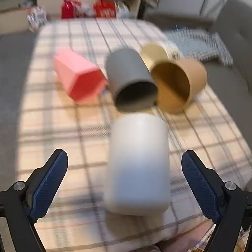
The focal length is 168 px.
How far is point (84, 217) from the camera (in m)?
0.158
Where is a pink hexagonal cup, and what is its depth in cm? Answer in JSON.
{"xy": [78, 75], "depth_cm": 22.5}
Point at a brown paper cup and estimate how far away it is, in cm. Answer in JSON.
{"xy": [176, 83], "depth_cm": 33.6}
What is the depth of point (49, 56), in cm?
33.9
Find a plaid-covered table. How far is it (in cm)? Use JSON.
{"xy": [81, 127], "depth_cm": 23.9}
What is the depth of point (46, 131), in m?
0.222
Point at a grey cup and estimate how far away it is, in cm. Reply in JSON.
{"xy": [130, 81], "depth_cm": 22.5}
